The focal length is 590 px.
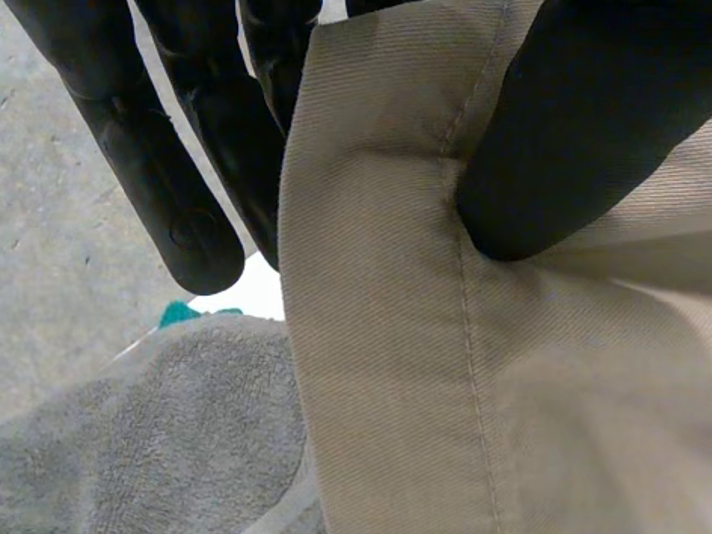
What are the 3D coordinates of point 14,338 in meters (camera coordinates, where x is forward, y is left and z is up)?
(0.593, 0.342, -0.072)

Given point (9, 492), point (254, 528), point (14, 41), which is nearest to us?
point (254, 528)

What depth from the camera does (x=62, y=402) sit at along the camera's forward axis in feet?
1.182

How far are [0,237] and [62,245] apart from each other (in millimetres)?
54

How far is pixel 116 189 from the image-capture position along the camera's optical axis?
1.995 feet

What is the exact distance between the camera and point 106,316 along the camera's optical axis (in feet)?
2.058

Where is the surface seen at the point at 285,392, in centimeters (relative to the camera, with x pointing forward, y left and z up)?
(31.8, 3.8, -6.8)

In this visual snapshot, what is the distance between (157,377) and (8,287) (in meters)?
0.341

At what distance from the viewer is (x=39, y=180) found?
576 mm

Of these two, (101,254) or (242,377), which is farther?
(101,254)

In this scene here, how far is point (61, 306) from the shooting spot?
1.989 feet

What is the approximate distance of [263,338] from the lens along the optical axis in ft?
1.116

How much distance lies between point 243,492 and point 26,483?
12.8cm

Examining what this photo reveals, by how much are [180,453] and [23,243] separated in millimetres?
374

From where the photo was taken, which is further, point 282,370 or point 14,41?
point 14,41

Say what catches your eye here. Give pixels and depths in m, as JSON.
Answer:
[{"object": "grey towel", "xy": [80, 506], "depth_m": 0.296}]

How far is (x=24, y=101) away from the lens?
1.834 ft

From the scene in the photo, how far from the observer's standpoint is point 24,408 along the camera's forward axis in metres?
0.610
